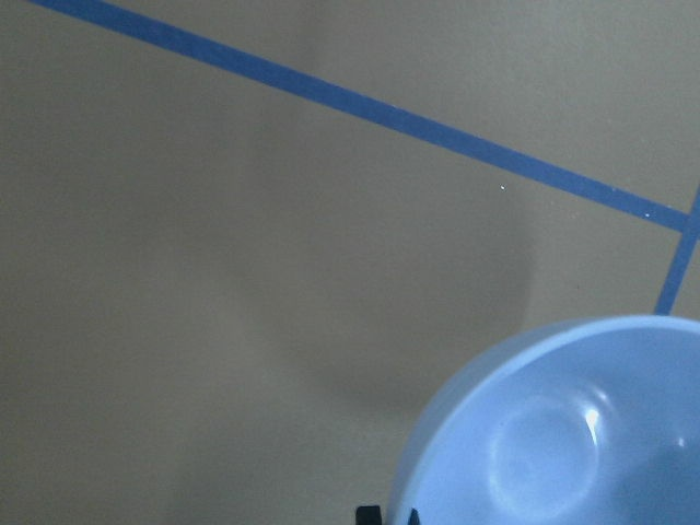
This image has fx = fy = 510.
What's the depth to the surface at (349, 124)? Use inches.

9.0 in.

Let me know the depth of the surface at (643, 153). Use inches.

10.0 in.

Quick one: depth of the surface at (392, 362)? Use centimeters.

24.7 cm.

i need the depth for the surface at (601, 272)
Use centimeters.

25.9 cm.

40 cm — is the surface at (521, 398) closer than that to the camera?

Yes.

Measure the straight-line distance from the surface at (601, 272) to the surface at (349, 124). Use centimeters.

14.8 cm.

